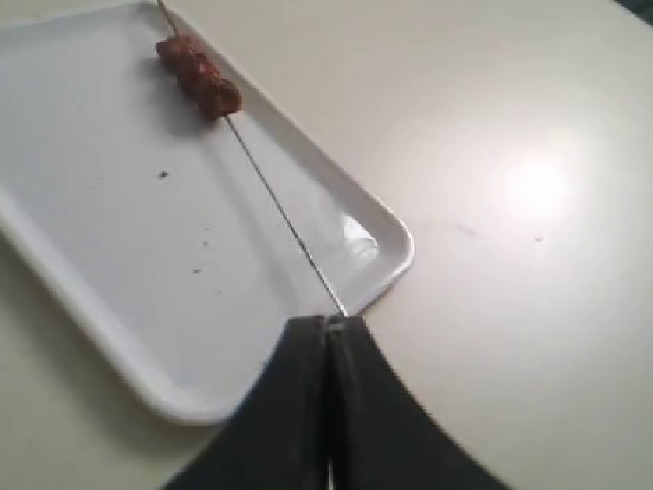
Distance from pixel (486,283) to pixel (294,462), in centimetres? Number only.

36.0

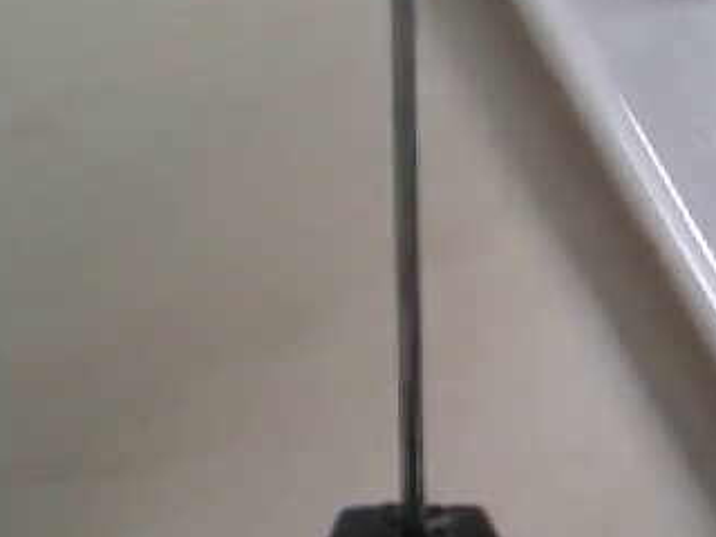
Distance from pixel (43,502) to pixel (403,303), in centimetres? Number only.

8.2

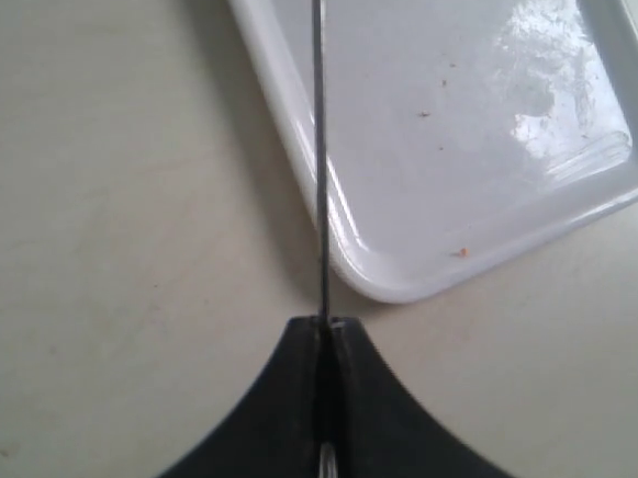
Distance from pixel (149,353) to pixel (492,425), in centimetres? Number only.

13.6

